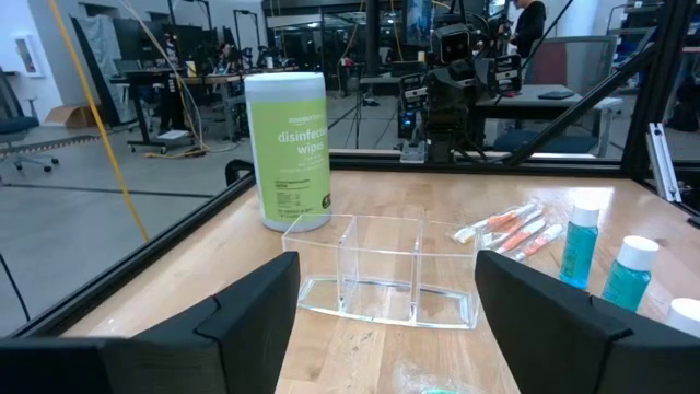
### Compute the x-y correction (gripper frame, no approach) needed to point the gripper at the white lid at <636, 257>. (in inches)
Right by 8.1 in, down by 3.0 in

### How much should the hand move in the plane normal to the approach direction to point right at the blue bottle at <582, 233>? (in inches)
Right by 7.9 in, down by 3.3 in

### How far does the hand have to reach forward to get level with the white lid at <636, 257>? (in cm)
14.1 cm

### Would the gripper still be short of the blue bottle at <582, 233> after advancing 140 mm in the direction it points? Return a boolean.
True

